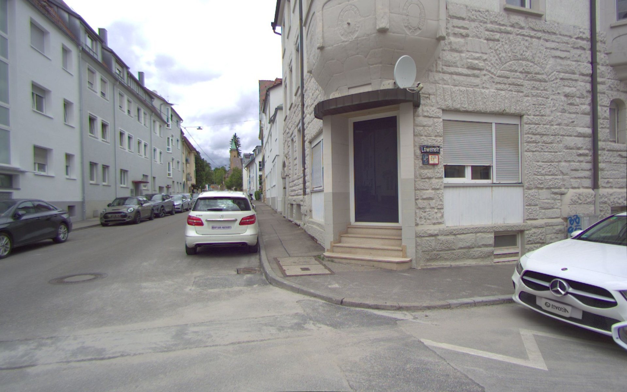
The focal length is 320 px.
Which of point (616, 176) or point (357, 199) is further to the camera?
point (616, 176)

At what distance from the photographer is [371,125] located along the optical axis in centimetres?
732

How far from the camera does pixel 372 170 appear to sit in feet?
23.9

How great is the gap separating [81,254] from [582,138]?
1274 centimetres

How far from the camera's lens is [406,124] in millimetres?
6268

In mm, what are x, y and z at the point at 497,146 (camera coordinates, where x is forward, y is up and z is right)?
(7307, 1125, 4134)

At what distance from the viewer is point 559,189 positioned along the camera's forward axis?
7.80 meters

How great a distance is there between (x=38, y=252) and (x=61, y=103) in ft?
41.9

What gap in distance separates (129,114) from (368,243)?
27479 mm

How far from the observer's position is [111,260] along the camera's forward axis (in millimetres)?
7250

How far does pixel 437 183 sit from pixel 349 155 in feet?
6.69

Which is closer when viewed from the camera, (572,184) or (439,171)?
(439,171)

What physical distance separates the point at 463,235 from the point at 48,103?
19.5 meters

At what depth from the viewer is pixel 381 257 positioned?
21.1 feet

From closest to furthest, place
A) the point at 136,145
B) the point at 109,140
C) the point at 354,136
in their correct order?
1. the point at 354,136
2. the point at 109,140
3. the point at 136,145

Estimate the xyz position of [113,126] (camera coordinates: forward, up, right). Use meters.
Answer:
(23.84, 5.11, -15.04)

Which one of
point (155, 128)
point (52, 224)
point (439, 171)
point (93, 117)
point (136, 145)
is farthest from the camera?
point (155, 128)

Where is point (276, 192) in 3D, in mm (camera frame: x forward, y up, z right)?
(21406, 366, -2615)

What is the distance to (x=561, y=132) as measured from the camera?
7801 mm

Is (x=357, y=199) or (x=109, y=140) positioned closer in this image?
(x=357, y=199)

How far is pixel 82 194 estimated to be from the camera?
19183mm

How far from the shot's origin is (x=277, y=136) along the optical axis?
21360mm

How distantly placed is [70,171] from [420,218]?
1928 centimetres
